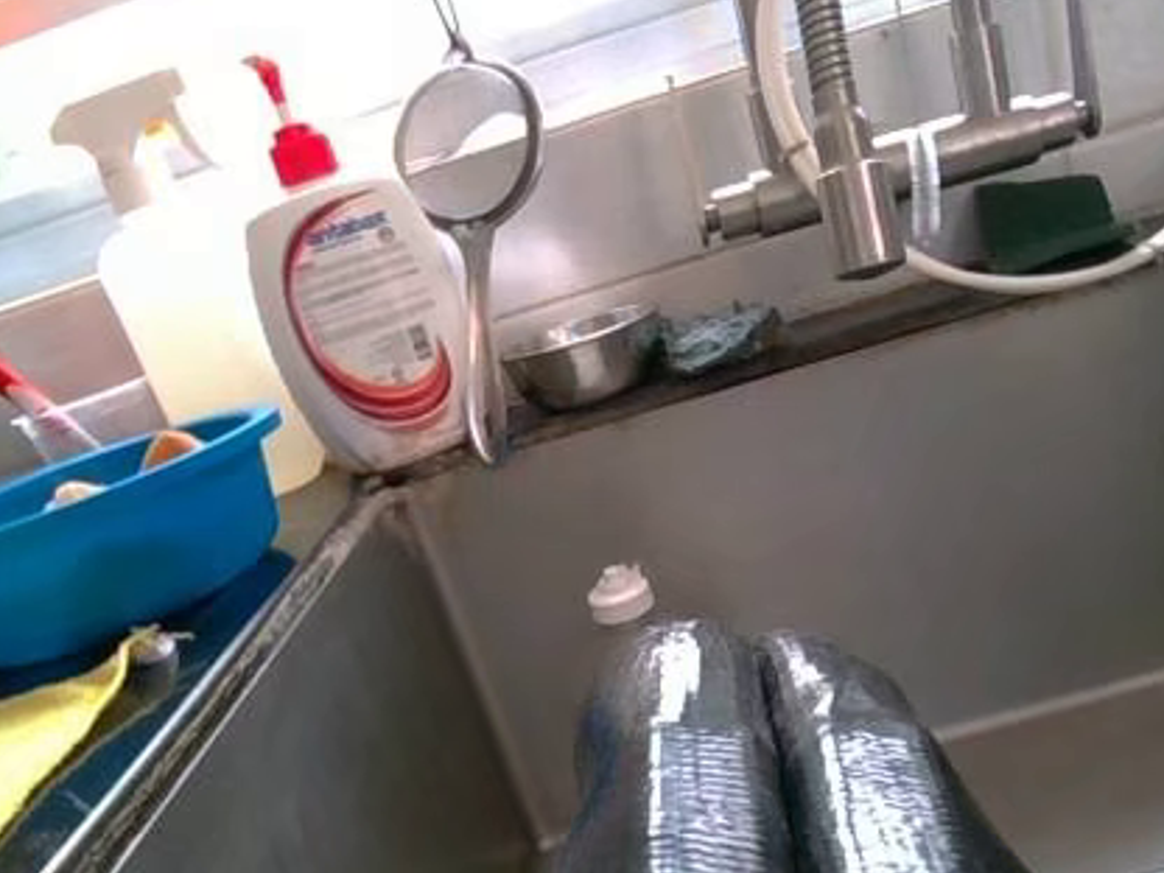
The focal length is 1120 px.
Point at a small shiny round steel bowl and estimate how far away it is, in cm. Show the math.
Pixel: (588, 359)
Endpoints: (517, 384), (660, 337)
Size in pixels = sqrt((660 - 517)**2 + (384 - 337)**2) = 151 px
Real size ~ 7.5 cm
Distance from the camera = focal length * real size / size in pixels = 1120 * 7.5 / 151 = 55.6 cm
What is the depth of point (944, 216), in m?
0.569
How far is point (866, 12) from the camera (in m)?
0.559
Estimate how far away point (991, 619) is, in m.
0.601
